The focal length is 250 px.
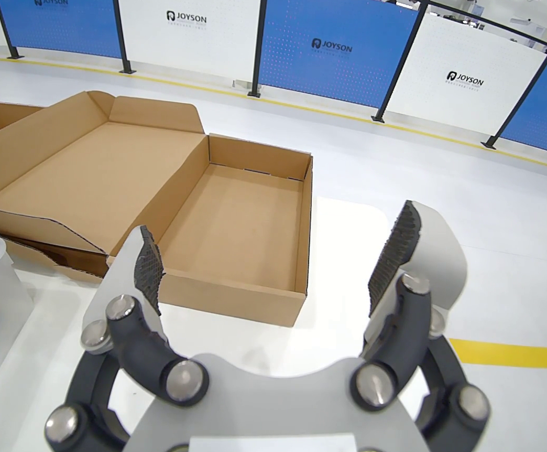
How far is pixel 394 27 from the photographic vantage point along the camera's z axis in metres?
2.01

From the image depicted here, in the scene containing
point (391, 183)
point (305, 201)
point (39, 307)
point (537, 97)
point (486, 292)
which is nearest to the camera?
point (39, 307)

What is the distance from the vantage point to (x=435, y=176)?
1.86 m

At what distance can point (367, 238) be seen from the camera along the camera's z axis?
1.389ft

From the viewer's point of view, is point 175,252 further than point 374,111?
No

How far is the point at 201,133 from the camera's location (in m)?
0.48

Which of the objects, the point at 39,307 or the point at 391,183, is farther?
the point at 391,183

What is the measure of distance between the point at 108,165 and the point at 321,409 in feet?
1.44

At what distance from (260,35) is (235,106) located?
0.71 meters

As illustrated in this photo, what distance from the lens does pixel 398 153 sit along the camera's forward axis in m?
2.05

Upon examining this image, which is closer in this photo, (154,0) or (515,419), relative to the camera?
(515,419)

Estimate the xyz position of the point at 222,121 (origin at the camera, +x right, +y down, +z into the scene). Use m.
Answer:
(-0.430, -0.843, 2.014)

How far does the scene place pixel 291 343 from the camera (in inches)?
11.39

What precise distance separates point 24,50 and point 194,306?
4.00 meters

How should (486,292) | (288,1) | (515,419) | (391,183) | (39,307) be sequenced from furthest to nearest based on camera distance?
(288,1)
(391,183)
(486,292)
(515,419)
(39,307)

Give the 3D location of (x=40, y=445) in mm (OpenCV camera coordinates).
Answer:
(-194, 184, 205)

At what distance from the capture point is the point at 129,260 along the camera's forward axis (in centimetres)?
9.7

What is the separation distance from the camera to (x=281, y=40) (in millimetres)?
2197

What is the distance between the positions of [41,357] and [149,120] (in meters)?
0.40

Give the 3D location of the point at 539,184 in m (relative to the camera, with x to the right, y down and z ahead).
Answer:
(2.459, -0.373, 2.072)

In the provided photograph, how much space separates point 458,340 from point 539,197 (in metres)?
1.88

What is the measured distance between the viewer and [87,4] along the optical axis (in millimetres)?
2183

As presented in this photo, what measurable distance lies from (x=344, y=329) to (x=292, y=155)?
0.32 meters
